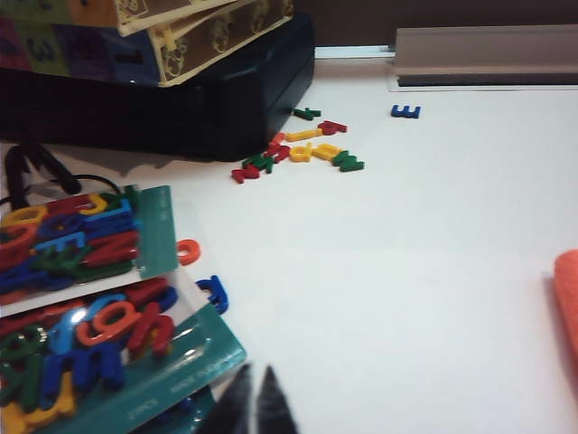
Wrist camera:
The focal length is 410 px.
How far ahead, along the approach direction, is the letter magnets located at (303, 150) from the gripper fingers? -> 34.8cm.
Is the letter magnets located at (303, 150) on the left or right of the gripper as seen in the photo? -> Right.
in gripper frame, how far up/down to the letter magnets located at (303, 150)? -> Down 6.7cm.
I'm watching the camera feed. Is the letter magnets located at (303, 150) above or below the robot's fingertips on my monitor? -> Above.
